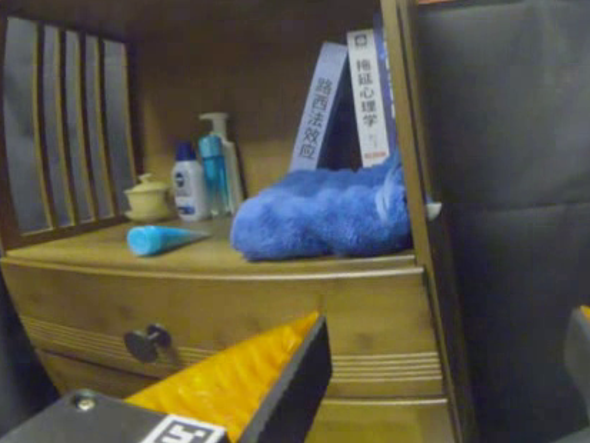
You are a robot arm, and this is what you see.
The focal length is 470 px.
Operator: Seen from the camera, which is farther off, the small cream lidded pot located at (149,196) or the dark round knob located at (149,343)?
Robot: The small cream lidded pot.
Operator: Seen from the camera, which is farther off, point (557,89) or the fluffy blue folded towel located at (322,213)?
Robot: Point (557,89).
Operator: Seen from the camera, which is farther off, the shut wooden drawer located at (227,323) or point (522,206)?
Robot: Point (522,206).
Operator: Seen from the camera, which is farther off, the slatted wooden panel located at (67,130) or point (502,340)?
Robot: Point (502,340).
